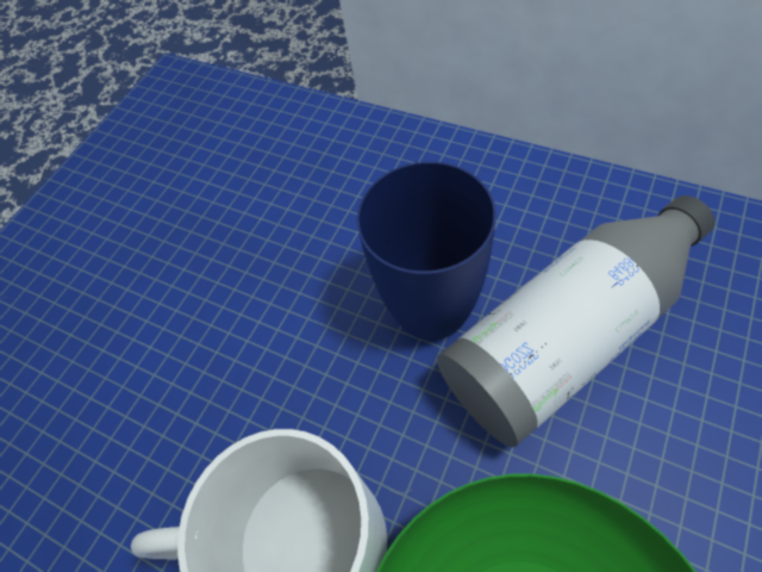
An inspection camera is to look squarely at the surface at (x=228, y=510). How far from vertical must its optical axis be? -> 90°
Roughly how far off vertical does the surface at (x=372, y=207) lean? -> 1°
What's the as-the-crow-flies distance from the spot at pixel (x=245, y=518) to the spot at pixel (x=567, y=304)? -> 21.5 centimetres
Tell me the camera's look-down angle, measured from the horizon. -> 60°
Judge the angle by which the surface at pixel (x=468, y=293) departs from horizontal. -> 87°
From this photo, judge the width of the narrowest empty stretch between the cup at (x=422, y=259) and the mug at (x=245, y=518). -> 8.5 centimetres
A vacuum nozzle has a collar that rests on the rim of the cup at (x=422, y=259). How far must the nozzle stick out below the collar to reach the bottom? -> 9.9 centimetres
